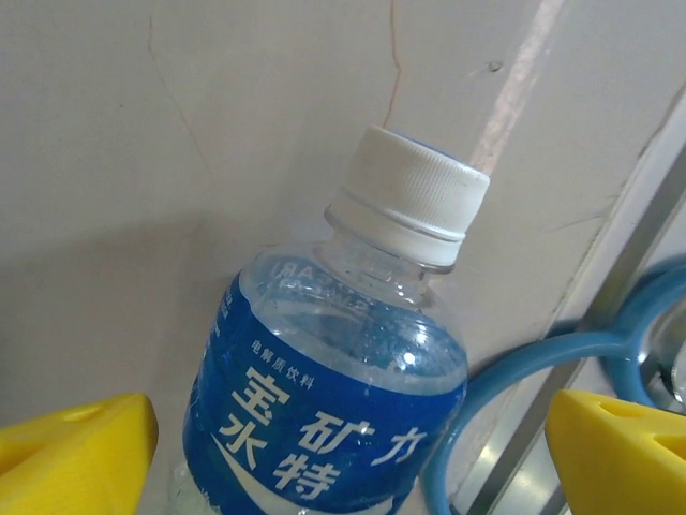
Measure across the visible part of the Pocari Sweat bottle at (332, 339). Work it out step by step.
Physical size ~ 5.6 cm
Endpoints: (221, 303), (465, 383)
Size in the image = sqrt((465 - 221)**2 + (383 - 303)**2) = 257 px
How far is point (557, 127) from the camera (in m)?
0.119
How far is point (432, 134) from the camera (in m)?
0.120
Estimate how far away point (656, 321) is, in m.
0.141
